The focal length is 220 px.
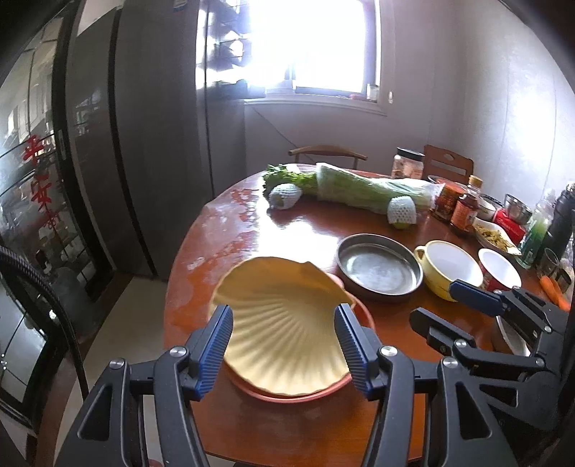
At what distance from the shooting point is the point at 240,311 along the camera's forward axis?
0.715ft

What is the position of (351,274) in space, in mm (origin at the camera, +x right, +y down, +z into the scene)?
(97, 34, 312)

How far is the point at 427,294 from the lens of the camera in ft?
0.912

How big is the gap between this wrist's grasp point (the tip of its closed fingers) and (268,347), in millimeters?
93

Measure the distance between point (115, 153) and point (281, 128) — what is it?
100.7 cm

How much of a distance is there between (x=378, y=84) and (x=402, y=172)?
989 mm

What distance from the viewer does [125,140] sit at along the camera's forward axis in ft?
2.405

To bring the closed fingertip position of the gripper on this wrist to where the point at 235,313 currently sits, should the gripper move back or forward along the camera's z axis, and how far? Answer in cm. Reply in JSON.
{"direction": "forward", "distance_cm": 8.3}

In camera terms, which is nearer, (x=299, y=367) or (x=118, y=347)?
(x=299, y=367)

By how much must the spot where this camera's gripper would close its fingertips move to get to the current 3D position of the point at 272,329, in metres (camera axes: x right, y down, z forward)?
(-0.013, 0.045, 0.084)

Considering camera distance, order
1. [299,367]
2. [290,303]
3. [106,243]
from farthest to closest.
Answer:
[106,243] → [290,303] → [299,367]

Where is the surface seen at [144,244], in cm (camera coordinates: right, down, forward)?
(-82.1, -3.6, 110.0)

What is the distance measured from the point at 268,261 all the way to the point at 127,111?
40.31 inches

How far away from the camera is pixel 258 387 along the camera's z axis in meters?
0.152

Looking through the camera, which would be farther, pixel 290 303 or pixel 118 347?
pixel 118 347

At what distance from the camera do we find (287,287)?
0.819 feet

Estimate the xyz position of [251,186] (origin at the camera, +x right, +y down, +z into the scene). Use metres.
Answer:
(-0.093, -0.172, 0.572)

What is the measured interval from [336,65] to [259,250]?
58.00 inches

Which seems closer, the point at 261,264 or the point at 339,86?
the point at 261,264

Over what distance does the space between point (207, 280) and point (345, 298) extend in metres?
0.186

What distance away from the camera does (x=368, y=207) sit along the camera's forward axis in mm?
474

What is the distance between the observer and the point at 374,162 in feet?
4.378

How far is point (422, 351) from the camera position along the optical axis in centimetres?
20.6

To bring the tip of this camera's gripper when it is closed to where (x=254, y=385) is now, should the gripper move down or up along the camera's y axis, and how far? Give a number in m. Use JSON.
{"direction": "down", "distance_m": 0.073}

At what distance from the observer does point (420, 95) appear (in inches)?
38.89

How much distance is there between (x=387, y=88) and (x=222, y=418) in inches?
64.35

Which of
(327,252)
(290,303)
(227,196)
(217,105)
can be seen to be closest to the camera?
(290,303)
